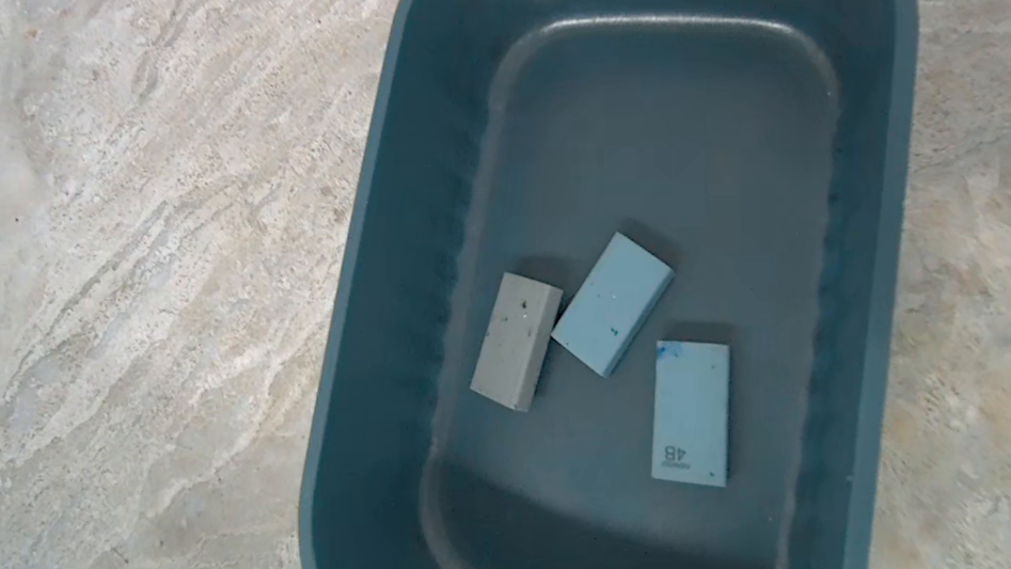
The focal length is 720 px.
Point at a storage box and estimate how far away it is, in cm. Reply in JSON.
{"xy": [872, 312], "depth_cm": 18.5}
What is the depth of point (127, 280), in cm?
35.9
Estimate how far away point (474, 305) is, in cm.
28.7
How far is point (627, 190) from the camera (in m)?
0.276
